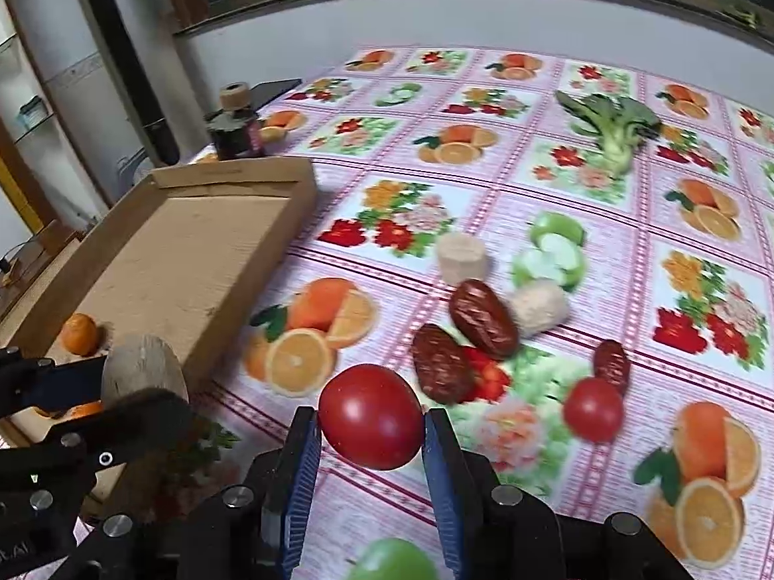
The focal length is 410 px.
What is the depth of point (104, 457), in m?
0.104
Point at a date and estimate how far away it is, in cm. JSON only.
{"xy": [481, 317], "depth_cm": 20.5}
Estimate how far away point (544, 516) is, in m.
0.070
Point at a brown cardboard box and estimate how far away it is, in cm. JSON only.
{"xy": [178, 263], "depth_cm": 31.6}
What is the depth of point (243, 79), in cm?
169.7
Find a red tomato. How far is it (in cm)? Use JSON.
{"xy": [370, 415], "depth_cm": 10.9}
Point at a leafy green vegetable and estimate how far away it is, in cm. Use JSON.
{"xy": [621, 122], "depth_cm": 31.8}
